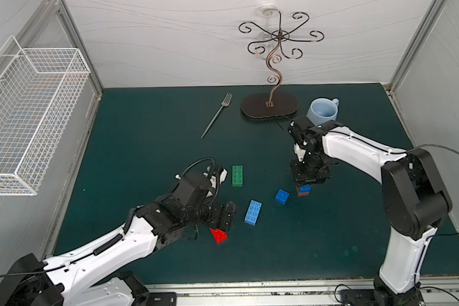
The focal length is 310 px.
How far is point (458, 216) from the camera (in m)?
0.948
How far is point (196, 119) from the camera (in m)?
1.125
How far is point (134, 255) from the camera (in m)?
0.538
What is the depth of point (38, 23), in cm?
83.9
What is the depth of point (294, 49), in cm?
87.2
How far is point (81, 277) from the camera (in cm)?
45.1
